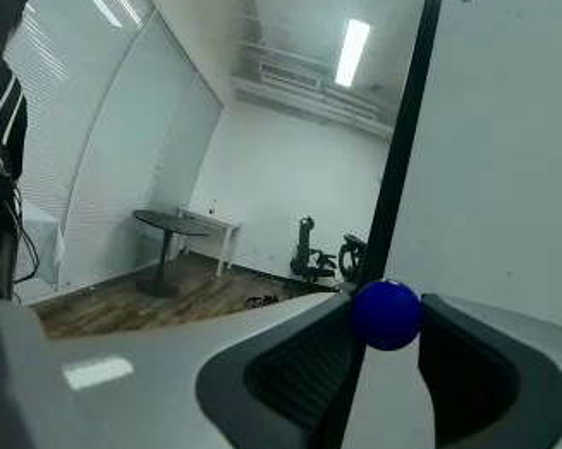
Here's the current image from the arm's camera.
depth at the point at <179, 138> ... 309 centimetres
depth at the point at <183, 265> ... 373 centimetres
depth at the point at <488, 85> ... 18 centimetres
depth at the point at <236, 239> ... 404 centimetres
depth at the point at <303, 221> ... 368 centimetres
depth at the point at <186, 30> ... 226 centimetres
